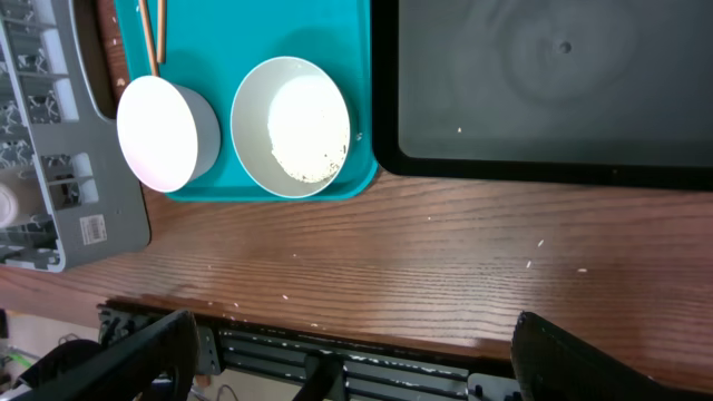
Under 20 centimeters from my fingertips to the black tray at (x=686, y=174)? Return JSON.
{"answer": false}
